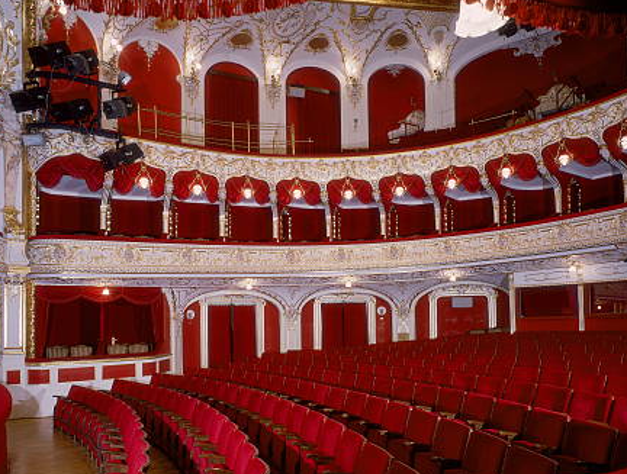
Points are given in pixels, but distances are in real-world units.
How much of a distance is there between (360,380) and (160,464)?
2043mm

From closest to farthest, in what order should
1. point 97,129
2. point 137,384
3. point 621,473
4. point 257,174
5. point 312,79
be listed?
point 621,473
point 137,384
point 97,129
point 257,174
point 312,79

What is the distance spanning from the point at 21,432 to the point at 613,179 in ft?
34.9

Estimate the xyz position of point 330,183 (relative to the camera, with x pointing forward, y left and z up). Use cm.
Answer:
(1277, -36, 116)

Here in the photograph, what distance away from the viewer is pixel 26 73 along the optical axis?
879cm

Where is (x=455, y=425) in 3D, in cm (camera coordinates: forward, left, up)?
(322, -76, -101)

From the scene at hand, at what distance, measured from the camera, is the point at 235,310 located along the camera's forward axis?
12.8 metres

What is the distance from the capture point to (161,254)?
1082 cm

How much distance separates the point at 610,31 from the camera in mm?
1904

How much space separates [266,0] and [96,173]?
9210mm

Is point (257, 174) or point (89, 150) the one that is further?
point (257, 174)

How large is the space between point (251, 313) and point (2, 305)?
529 cm

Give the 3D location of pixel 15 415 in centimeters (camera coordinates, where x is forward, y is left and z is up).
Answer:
(872, 436, -260)

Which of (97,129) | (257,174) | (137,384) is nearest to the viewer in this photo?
(137,384)

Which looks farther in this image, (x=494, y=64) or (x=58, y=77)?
(x=494, y=64)

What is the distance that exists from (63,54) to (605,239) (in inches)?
332

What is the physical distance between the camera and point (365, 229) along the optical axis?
45.8 feet

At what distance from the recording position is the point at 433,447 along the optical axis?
338 cm

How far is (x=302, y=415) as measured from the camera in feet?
13.5

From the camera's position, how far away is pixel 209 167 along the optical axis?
11804 millimetres

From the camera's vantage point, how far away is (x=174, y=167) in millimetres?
11324

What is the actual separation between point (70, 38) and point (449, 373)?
882 cm

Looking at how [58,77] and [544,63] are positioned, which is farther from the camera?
[544,63]
